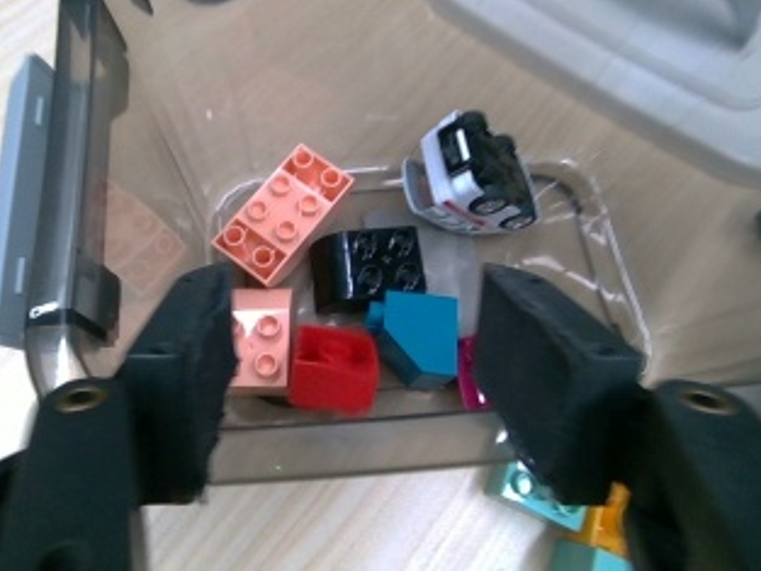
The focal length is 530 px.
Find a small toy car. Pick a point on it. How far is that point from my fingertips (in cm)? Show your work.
Where the fingertips would meet: pixel (355, 314), depth ≈ 11.4 cm
Small toy car: pixel (470, 188), depth ≈ 20.7 cm
Ahead = object depth − fingertip depth = 20.7 − 11.4 = 9.3 cm
Right of the fingertips ≈ 5.3 cm
Down from the fingertips ≈ -4.3 cm
Total distance = √(ahead² + right² + down²) = √(9.3² + 5.3² + (-4.3)²) = 11.5 cm
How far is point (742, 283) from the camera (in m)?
0.254
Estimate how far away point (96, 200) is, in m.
0.131
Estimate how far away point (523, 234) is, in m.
0.260
